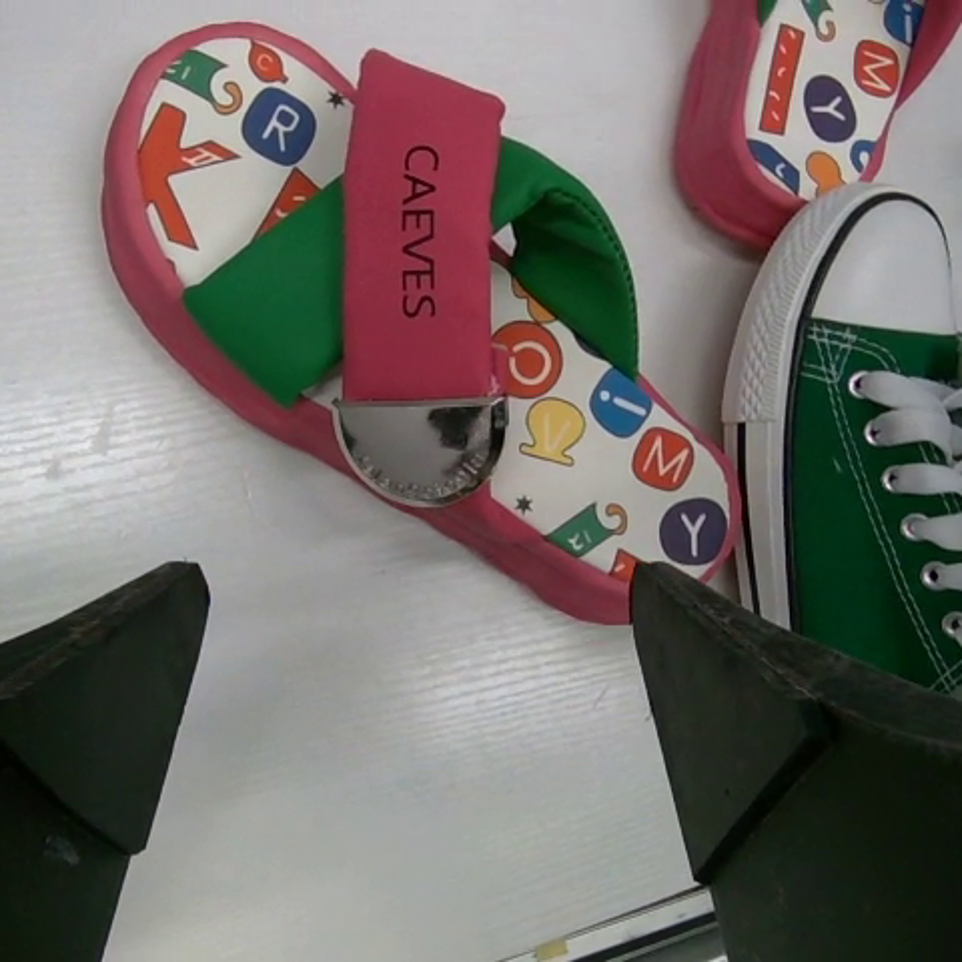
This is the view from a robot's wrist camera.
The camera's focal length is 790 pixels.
(1) Does the flip-flop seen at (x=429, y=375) have a width larger than 9 cm?
Solution: Yep.
(2) In the photo, is the soft green sneaker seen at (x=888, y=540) further right or further left than the flip-flop?
Solution: Right.
(3) On screen, must the soft green sneaker move down or up to reach the flip-flop?
Solution: Up.
